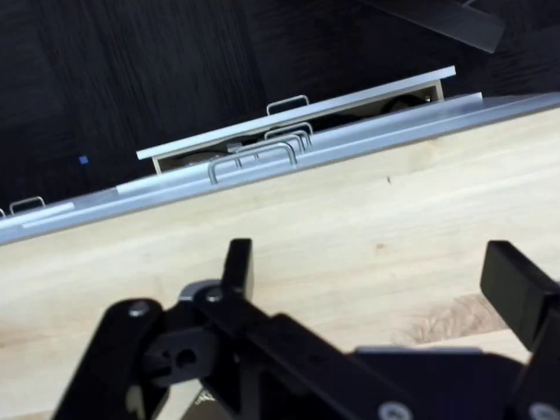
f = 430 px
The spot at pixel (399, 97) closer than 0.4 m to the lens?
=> no
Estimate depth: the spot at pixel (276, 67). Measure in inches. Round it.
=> roughly 49 in
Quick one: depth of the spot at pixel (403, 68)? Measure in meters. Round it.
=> roughly 1.20 m
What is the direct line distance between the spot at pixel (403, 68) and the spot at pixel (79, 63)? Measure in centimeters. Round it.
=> roughly 97 cm
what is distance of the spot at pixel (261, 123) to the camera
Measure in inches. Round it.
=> roughly 41 in
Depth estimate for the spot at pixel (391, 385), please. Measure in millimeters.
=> roughly 75 mm
